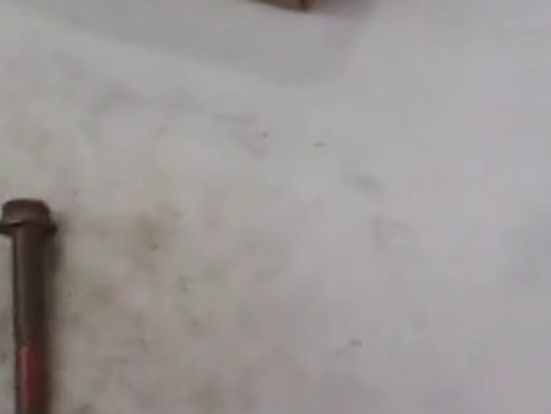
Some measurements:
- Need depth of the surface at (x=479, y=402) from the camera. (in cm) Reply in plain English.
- From the viewpoint of this photo, the surface at (x=479, y=402) is 29.2 centimeters away.
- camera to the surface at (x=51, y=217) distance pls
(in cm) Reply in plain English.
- From where the picture was taken, the surface at (x=51, y=217) is about 32.7 centimeters away.
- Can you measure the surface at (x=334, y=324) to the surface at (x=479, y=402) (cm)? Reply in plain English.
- Measured in 3D, the distance from the surface at (x=334, y=324) to the surface at (x=479, y=402) is 4.8 centimeters.
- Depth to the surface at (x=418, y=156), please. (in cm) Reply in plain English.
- The z-distance from the camera to the surface at (x=418, y=156) is 32.4 centimeters.
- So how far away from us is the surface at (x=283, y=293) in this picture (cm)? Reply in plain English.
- The surface at (x=283, y=293) sits 31.0 centimeters from the camera.
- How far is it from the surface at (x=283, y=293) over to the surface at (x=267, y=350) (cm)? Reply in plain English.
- As the crow flies, the surface at (x=283, y=293) to the surface at (x=267, y=350) is 1.9 centimeters.
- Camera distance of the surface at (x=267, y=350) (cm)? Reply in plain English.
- The surface at (x=267, y=350) has a depth from the camera of 30.3 centimeters.
